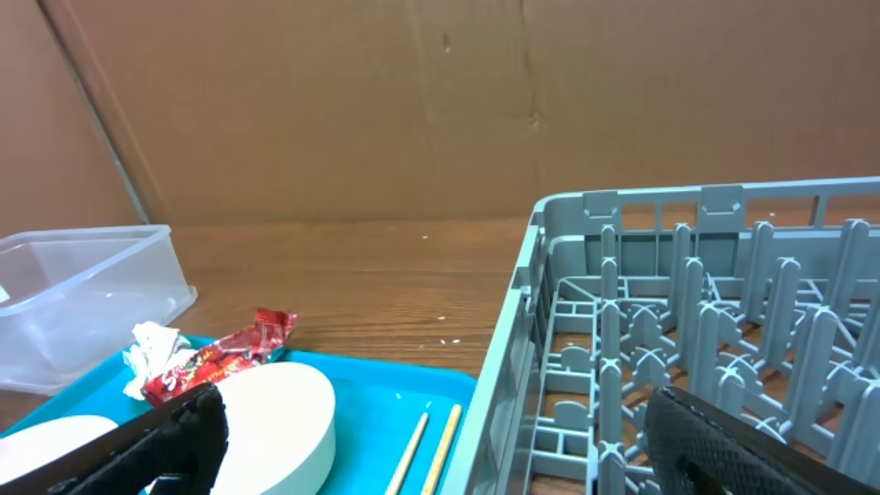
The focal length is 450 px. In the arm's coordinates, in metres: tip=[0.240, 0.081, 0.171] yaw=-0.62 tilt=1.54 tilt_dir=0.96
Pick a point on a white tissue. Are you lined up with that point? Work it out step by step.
White tissue: at (160, 351)
Spot straight below the gripper: below the image
Offset right in the image ≈ -0.288 m
Offset up in the image ≈ 0.252 m
Image right, in the arm's axes = (cos(yaw), sin(yaw)) = (cos(-0.62), sin(-0.62)) = (0.814, -0.581)
Image up, in the arm's axes = (-sin(yaw), cos(yaw)) = (0.581, 0.814)
Move = offset right × image right + offset up × image up = -0.288 × (0.814, -0.581) + 0.252 × (0.581, 0.814) = (-0.088, 0.372) m
Target = tip + move = (0.240, 0.081) + (-0.088, 0.372) = (0.152, 0.453) m
Length of the move = √((-0.088)² + 0.372²) = 0.382 m
Lined up (within 0.02 m)? 0.382 ≥ 0.02, so no
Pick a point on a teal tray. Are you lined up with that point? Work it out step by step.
Teal tray: at (387, 391)
Spot straight below the gripper: below the image
Offset right in the image ≈ -0.074 m
Offset up in the image ≈ 0.202 m
Image right, in the arm's axes = (cos(yaw), sin(yaw)) = (cos(-0.62), sin(-0.62)) = (0.814, -0.581)
Image up, in the arm's axes = (-sin(yaw), cos(yaw)) = (0.581, 0.814)
Move = offset right × image right + offset up × image up = -0.074 × (0.814, -0.581) + 0.202 × (0.581, 0.814) = (0.057, 0.207) m
Target = tip + move = (0.240, 0.081) + (0.057, 0.207) = (0.297, 0.288) m
Length of the move = √(0.057² + 0.207²) = 0.215 m
Lined up (within 0.02 m)? 0.215 ≥ 0.02, so no
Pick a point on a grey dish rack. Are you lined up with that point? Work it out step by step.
Grey dish rack: at (712, 277)
Spot straight below the gripper: below the image
Offset right in the image ≈ 0.217 m
Offset up in the image ≈ 0.271 m
Image right, in the arm's axes = (cos(yaw), sin(yaw)) = (cos(-0.62), sin(-0.62)) = (0.814, -0.581)
Image up, in the arm's axes = (-sin(yaw), cos(yaw)) = (0.581, 0.814)
Move = offset right × image right + offset up × image up = 0.217 × (0.814, -0.581) + 0.271 × (0.581, 0.814) = (0.334, 0.095) m
Target = tip + move = (0.240, 0.081) + (0.334, 0.095) = (0.574, 0.176) m
Length of the move = √(0.334² + 0.095²) = 0.347 m
Lined up (within 0.02 m)? 0.347 ≥ 0.02, so no
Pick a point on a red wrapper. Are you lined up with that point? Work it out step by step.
Red wrapper: at (245, 349)
Spot straight below the gripper: below the image
Offset right in the image ≈ -0.208 m
Offset up in the image ≈ 0.251 m
Image right, in the arm's axes = (cos(yaw), sin(yaw)) = (cos(-0.62), sin(-0.62)) = (0.814, -0.581)
Image up, in the arm's axes = (-sin(yaw), cos(yaw)) = (0.581, 0.814)
Move = offset right × image right + offset up × image up = -0.208 × (0.814, -0.581) + 0.251 × (0.581, 0.814) = (-0.023, 0.325) m
Target = tip + move = (0.240, 0.081) + (-0.023, 0.325) = (0.217, 0.406) m
Length of the move = √((-0.023)² + 0.325²) = 0.326 m
Lined up (within 0.02 m)? 0.326 ≥ 0.02, so no
